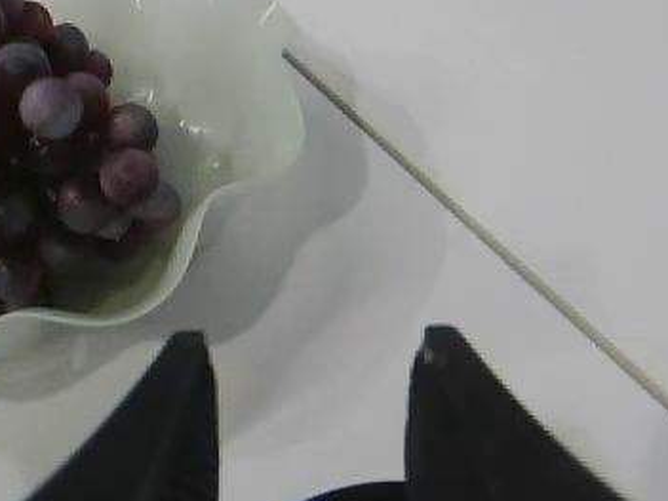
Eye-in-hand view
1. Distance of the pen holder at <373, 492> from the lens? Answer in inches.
around 7.3in
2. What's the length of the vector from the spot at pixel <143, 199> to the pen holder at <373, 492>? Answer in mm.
around 151mm
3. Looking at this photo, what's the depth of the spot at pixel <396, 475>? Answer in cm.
around 29.8cm
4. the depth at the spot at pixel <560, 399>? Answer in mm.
around 309mm
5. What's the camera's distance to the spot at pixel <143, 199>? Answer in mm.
around 303mm
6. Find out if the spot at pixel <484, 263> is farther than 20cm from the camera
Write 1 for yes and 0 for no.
1
